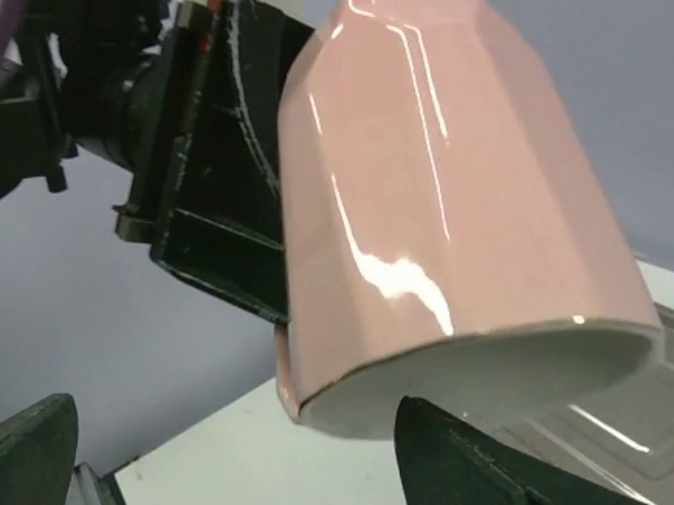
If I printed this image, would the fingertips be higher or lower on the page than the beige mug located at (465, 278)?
lower
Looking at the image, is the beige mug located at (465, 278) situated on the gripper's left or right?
right
